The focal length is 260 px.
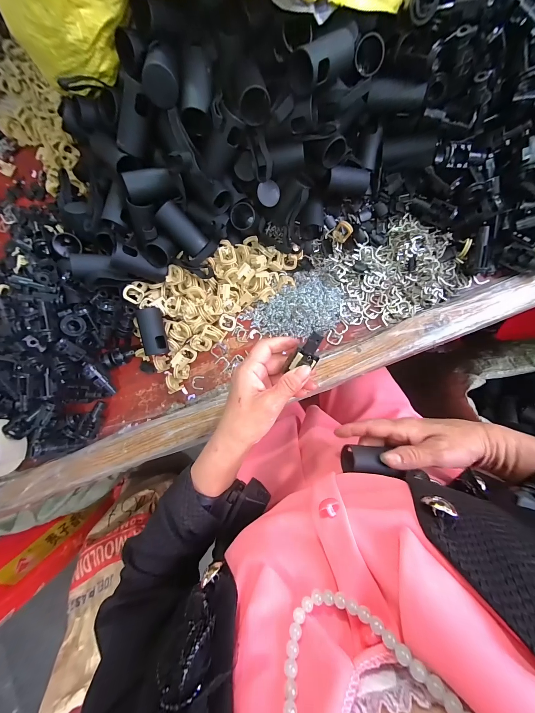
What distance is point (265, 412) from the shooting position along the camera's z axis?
23.1cm

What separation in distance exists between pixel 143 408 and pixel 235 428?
0.214 meters

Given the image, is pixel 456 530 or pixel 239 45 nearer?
pixel 456 530

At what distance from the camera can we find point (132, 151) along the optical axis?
0.285 meters

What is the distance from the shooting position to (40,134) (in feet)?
1.370

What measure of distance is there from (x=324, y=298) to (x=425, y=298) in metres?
0.130

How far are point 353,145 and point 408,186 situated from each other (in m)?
0.092

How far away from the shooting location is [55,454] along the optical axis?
1.140 ft

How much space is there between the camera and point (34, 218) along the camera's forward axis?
42.0 cm

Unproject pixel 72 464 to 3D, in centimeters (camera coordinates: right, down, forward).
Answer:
(-27.5, 15.2, 36.8)

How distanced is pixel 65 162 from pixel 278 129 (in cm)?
37.6

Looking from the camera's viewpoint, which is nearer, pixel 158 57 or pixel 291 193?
pixel 158 57

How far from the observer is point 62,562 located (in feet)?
2.476

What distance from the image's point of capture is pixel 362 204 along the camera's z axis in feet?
1.164

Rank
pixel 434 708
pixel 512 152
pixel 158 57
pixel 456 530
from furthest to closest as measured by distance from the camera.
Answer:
1. pixel 512 152
2. pixel 158 57
3. pixel 456 530
4. pixel 434 708

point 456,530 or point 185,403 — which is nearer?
point 456,530

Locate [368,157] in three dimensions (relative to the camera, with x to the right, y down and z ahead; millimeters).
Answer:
(129, -256, 336)

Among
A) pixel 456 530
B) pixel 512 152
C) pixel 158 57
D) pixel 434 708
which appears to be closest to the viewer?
pixel 434 708

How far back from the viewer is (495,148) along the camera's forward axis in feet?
0.993

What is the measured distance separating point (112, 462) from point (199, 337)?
0.210 meters

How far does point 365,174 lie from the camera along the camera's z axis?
1.062 ft

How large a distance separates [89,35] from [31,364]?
1.148 feet

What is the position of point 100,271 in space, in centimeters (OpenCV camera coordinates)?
(-20.4, -10.3, 31.9)
